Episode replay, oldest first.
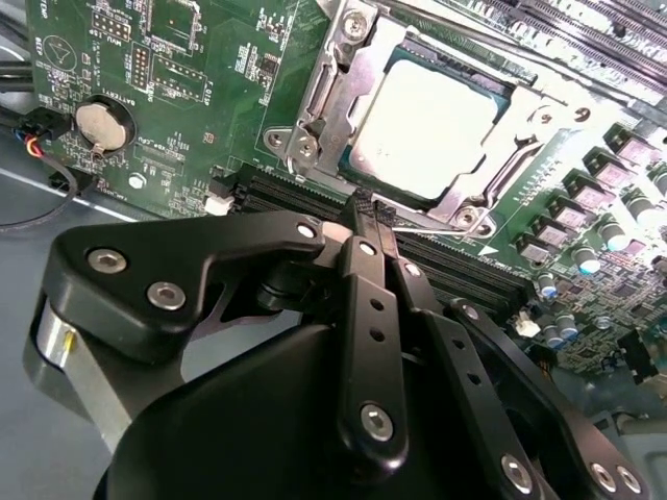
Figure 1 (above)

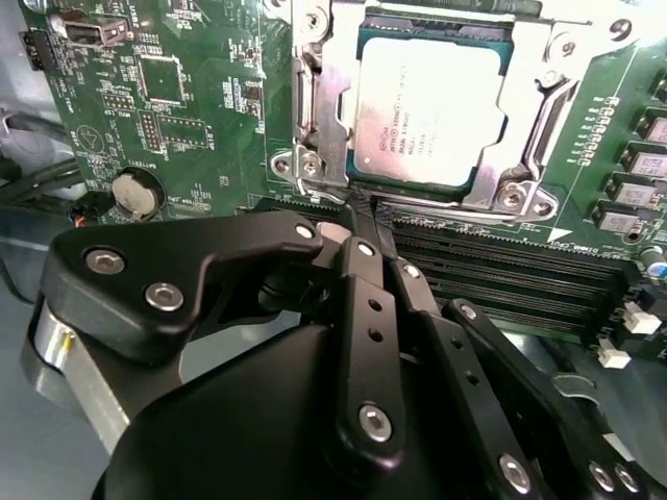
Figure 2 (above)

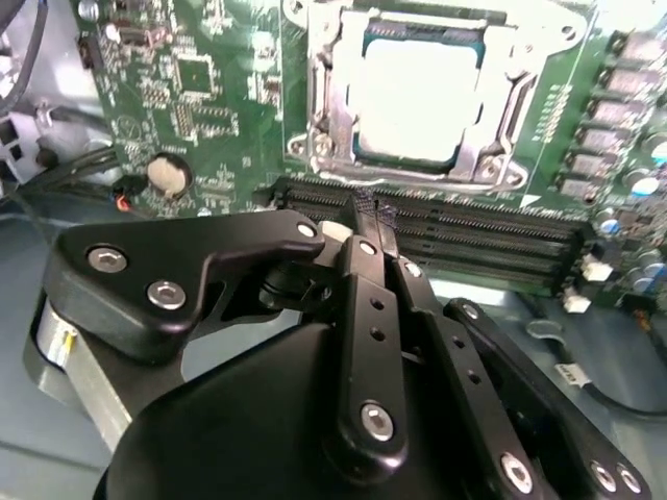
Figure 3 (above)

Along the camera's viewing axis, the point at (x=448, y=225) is 19.2cm out.
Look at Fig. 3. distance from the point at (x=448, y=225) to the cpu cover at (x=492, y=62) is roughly 7.3cm
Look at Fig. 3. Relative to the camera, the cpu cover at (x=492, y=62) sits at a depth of 14.2cm.
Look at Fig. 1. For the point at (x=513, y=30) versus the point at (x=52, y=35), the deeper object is the point at (x=52, y=35).
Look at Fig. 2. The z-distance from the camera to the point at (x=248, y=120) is 14.8cm.
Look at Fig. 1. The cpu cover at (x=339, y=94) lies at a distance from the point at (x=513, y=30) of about 5.7cm.
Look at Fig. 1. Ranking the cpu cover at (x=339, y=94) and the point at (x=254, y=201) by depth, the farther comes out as the point at (x=254, y=201).
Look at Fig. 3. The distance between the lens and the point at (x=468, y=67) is 14.4cm.
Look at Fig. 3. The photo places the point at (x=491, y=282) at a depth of 20.7cm.
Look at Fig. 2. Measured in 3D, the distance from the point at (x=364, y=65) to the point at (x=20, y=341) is 17.2cm.
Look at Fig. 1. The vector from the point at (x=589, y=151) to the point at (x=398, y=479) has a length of 13.7cm.
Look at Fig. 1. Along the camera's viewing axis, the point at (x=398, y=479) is 6.3cm out.
